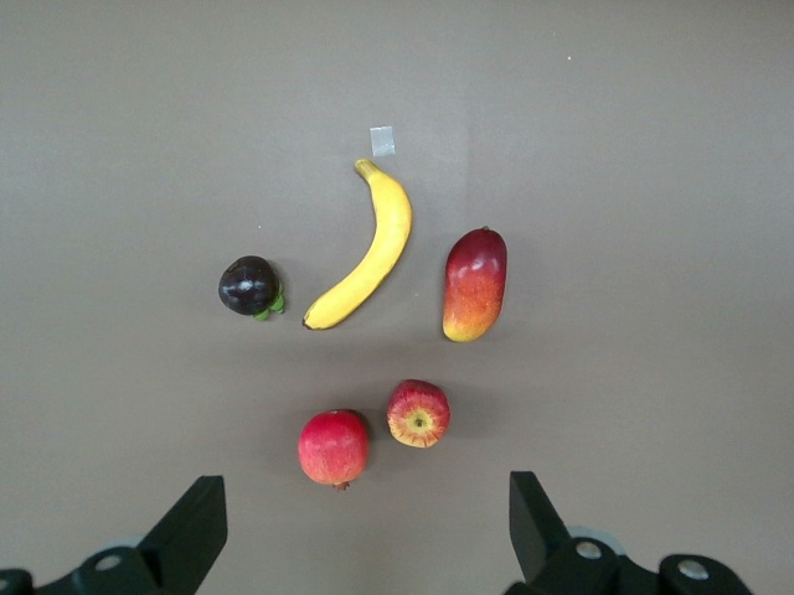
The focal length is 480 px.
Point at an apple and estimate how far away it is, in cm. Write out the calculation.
Pixel: (418, 413)
Edges: (408, 445), (429, 383)
Apparent size = √((429 - 408)² + (445 - 383)²) = 65 px
Actual size ≈ 6.8 cm
Distance = focal length · actual size / apparent size = 480 · 6.8 / 65 = 50.2 cm
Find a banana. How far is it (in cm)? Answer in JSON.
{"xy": [375, 248], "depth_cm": 50.4}
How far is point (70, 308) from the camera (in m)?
0.541
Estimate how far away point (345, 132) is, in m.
0.514
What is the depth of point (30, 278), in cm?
53.6
